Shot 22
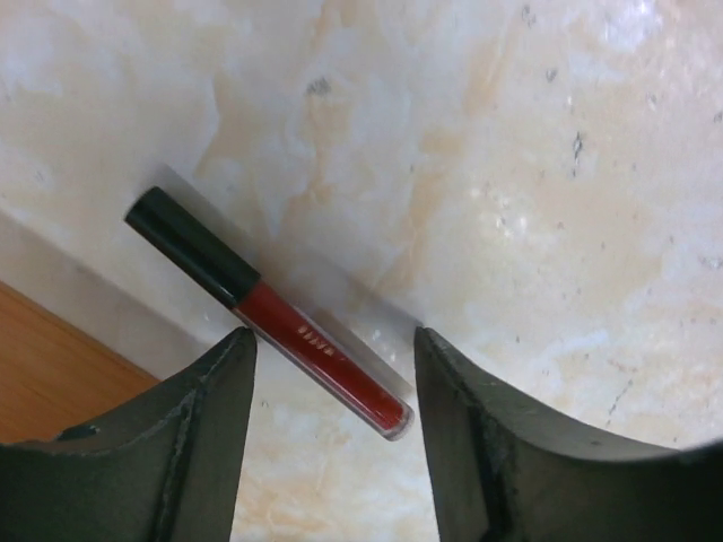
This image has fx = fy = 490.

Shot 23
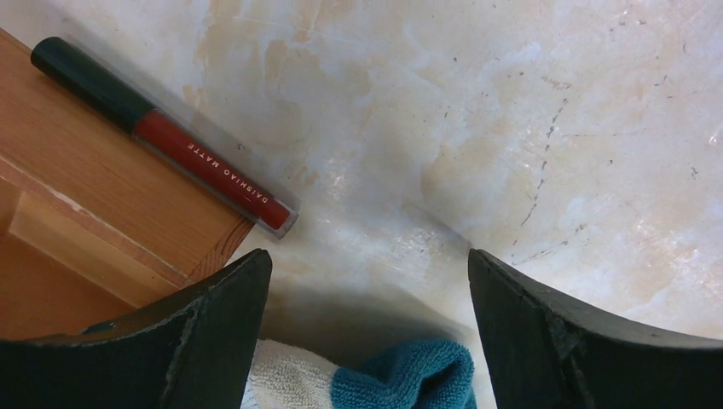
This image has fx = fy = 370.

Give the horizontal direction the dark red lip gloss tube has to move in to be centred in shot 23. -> right
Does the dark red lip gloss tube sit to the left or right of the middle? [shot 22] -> left
